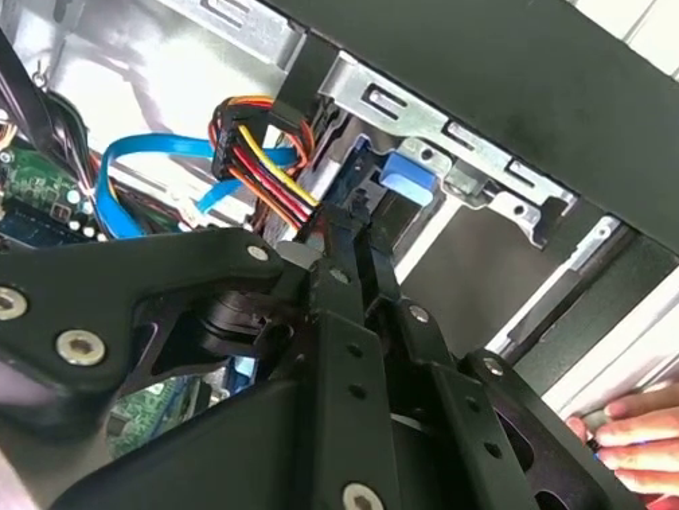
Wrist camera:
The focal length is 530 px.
> dist the blue carrier at (401,175) to pixel (506,207)? I need it in millimetres.
37
> dist pixel (249,18) to pixel (354,58)? I need it in millimetres.
28
> dist pixel (597,507) to pixel (140,221)? I need it in millimetres.
241
> dist pixel (461,460) to pixel (492,436)? I need it in millimetres.
11
> What's the z-distance of the blue carrier at (401,175) from the camera? I need it in millimetres.
161
> Which has the larger distance to the camera, pixel (597,507) or pixel (354,58)?
pixel (354,58)
